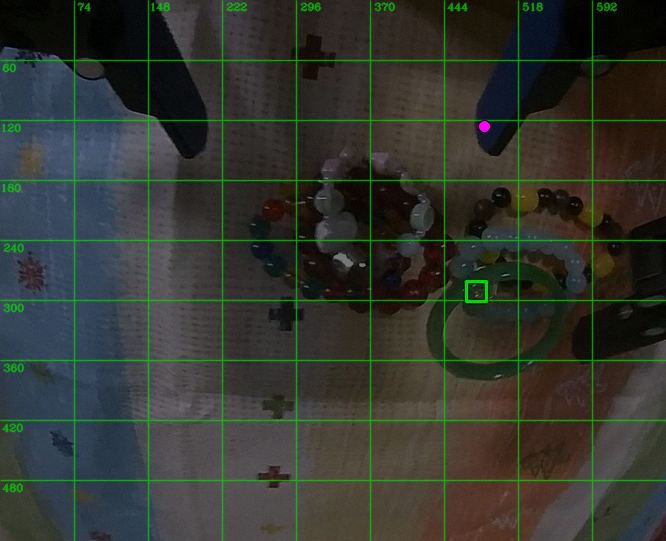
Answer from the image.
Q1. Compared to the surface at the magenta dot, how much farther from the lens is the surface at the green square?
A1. approx. 88 mm

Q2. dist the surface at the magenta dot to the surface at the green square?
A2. approx. 105 mm

